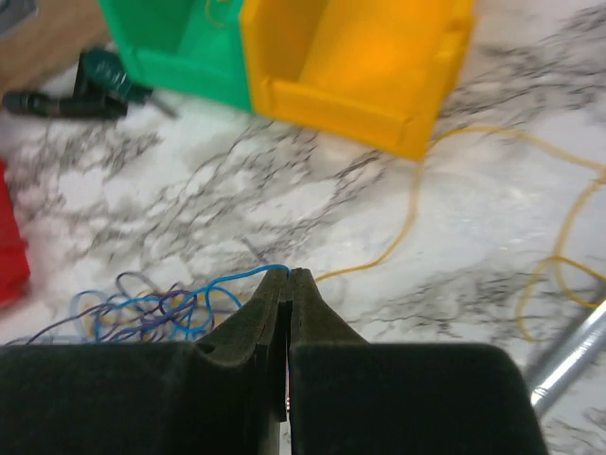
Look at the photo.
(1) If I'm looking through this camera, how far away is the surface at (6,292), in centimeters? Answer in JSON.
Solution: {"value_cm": 32.8}
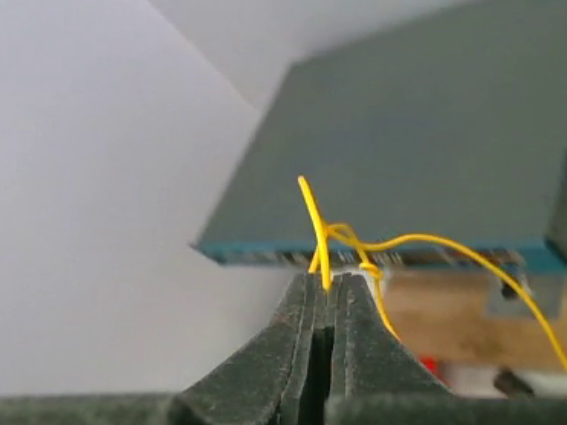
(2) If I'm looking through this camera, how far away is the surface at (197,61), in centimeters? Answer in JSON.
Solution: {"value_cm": 93.8}
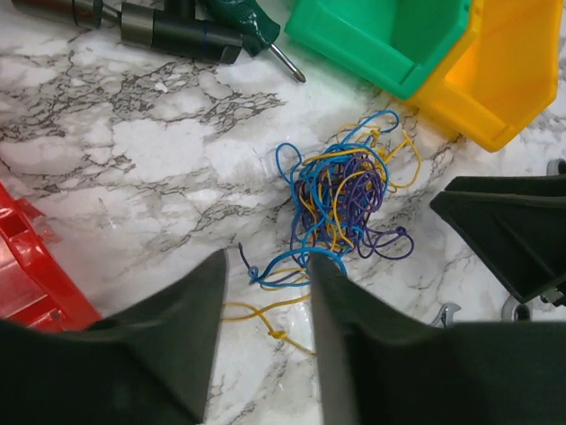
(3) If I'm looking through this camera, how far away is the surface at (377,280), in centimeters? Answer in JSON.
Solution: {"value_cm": 29.9}
